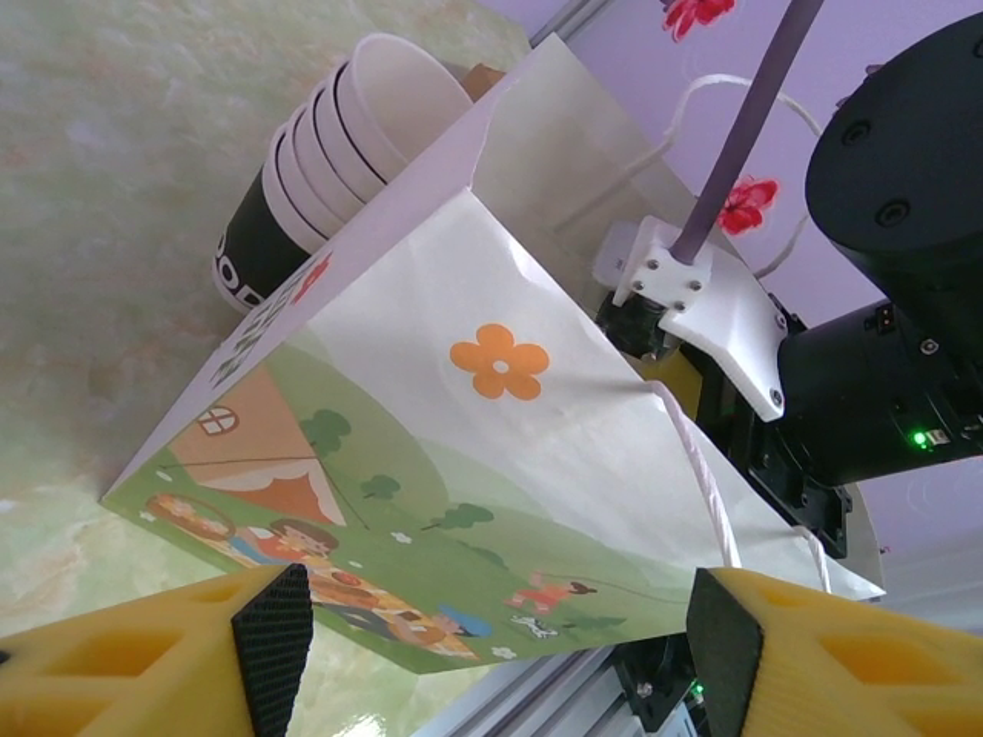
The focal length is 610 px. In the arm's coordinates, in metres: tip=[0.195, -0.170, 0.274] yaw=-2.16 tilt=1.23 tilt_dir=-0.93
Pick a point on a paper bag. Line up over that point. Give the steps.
Paper bag: at (421, 429)
Where the gripper would land: (80, 678)
Gap right in the picture: about 0.026 m
Gap up in the picture: about 0.056 m
Picture right, in the arm's axes = (cos(yaw), sin(yaw)) = (cos(-2.16), sin(-2.16)) = (-0.556, -0.831)
Picture up, in the arm's axes = (-sin(yaw), cos(yaw)) = (0.831, -0.556)
Move = gap right * picture right + gap up * picture up = 0.026 * (-0.556, -0.831) + 0.056 * (0.831, -0.556) = (0.032, -0.053) m
Goal = tip + move = (0.195, -0.170) + (0.032, -0.053) = (0.227, -0.223) m
Distance to move = sqrt(0.032^2 + (-0.053)^2) = 0.062 m
Lined up to begin with (within 0.02 m)? 0.062 >= 0.02, so no
